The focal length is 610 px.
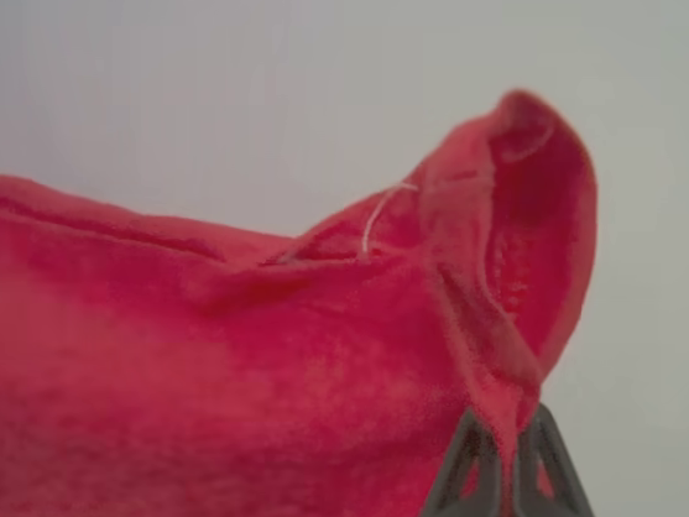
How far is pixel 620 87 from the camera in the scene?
0.221 meters

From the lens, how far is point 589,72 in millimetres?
224

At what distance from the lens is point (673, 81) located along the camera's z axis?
0.705ft

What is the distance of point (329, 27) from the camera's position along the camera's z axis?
0.246 metres

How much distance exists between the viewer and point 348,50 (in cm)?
24.5

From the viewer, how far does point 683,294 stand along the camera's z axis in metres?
0.223

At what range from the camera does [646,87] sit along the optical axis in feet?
0.716
